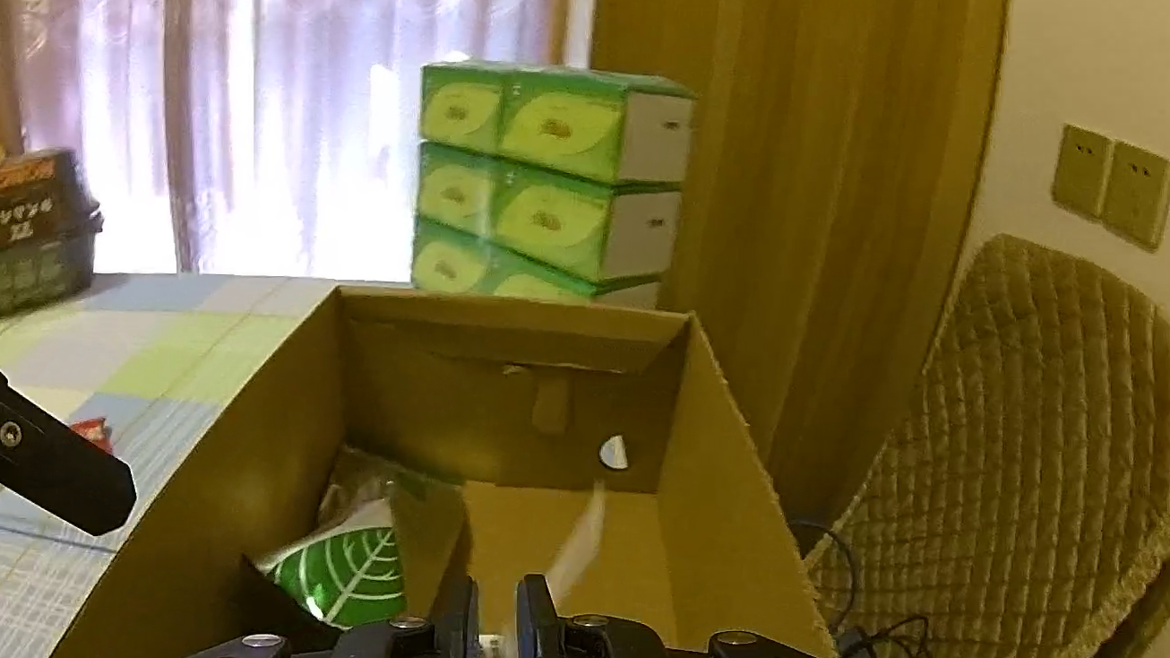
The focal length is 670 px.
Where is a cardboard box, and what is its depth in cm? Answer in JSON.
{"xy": [596, 231], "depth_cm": 49.7}
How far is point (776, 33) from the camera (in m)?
0.564
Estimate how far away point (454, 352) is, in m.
0.386
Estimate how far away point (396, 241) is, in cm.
156.6
